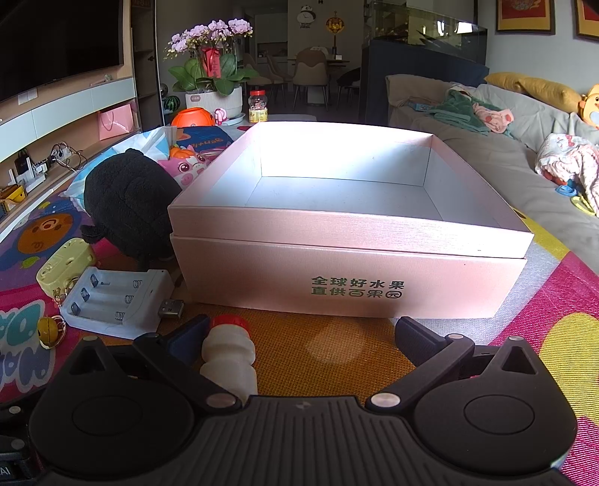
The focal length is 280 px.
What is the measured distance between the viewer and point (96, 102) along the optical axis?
1.447 m

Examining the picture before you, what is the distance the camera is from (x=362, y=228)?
4.29 inches

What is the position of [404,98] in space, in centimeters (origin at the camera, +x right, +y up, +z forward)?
(64.9, 99.2, 150.7)

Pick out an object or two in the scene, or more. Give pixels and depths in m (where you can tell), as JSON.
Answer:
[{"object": "red cap", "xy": [231, 321]}, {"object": "open pink box", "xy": [348, 239], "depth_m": 0.113}]

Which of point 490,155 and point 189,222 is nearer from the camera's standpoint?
point 189,222

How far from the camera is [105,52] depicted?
1.364 meters

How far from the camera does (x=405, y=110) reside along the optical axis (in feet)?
4.510

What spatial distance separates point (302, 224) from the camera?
111 millimetres

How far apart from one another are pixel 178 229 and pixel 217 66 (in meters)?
1.142

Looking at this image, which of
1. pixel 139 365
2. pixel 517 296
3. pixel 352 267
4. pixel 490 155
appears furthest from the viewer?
pixel 490 155

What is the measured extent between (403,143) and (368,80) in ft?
6.029

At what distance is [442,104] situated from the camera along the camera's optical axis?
3.917ft

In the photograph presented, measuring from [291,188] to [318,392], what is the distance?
196 mm

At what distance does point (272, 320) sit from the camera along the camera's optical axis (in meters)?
0.140

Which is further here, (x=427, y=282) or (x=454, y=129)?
(x=454, y=129)

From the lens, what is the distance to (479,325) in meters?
0.140

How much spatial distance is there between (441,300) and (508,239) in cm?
4.7

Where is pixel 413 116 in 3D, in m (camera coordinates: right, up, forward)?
(0.573, 0.706, 1.244)
